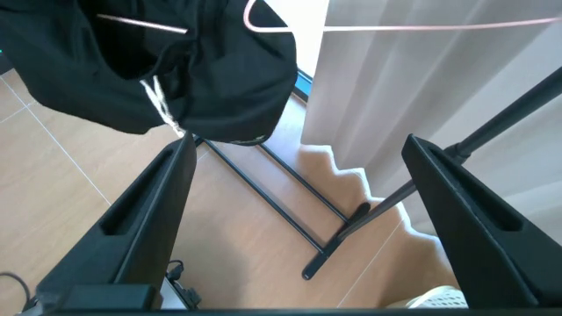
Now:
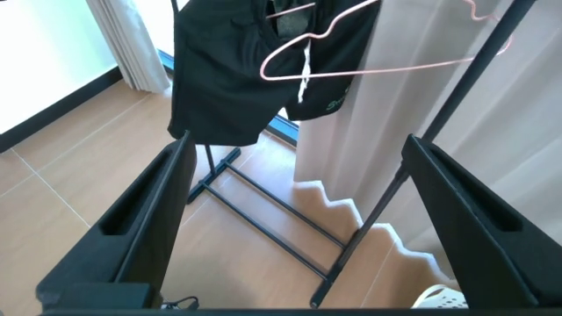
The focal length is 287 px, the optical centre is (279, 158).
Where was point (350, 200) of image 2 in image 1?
[361, 170]
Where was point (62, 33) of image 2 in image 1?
out of view
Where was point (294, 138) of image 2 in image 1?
[306, 92]
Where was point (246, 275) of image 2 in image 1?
[238, 237]
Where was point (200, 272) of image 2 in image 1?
[191, 229]
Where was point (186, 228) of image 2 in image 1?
hidden
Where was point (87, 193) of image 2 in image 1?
[78, 134]
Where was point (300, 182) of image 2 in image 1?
[308, 144]
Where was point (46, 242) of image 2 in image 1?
[36, 182]
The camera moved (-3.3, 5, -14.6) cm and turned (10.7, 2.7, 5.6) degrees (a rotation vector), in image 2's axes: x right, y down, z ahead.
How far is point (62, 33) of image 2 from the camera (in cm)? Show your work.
Match in image 1: out of view, so can't triangulate
Depth: about 148.0 cm
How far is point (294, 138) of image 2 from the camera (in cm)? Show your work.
Match in image 1: (306, 92)
Lens distortion: small
Without the rotation = (306, 92) rotated by (-10.7, -2.7, -5.6) degrees = (288, 145)
Shift in y = 145 - 138 = 7 px, too small to triangulate
Depth: about 156.0 cm
